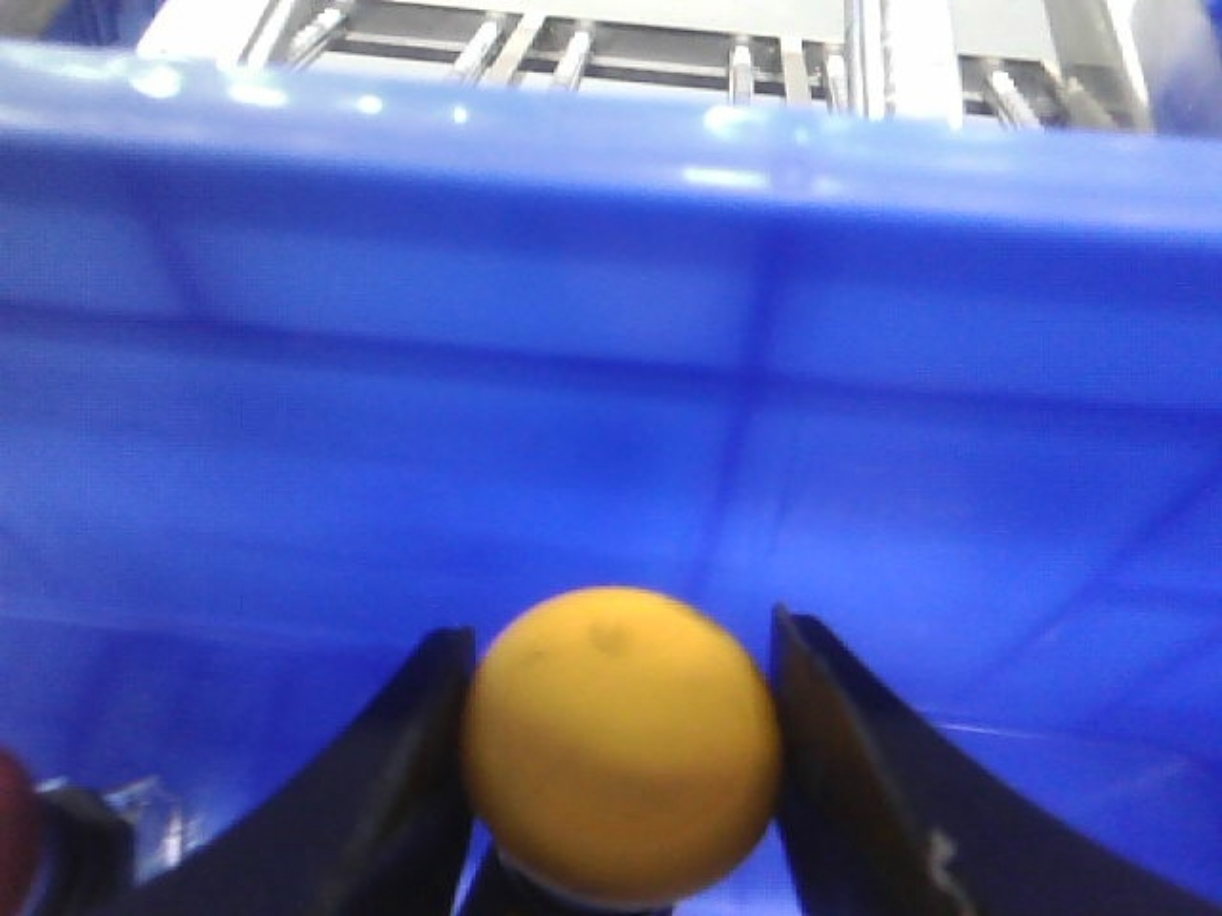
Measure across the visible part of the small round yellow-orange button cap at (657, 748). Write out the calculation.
Real size ≈ 3.4 cm
Endpoints: (463, 748), (779, 748)
Size in the image = 779 - 463 = 316 px
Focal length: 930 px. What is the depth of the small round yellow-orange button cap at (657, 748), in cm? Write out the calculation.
Depth = focal length × real size / size in the image = 930 × 3.4 / 316 = 10.0 cm
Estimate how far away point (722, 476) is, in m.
0.14
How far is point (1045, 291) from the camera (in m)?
0.10
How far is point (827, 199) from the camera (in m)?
0.10
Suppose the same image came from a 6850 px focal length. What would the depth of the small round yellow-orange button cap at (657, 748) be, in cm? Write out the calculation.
Depth = focal length × real size / size in the image = 6850 × 3.4 / 316 = 73.7 cm
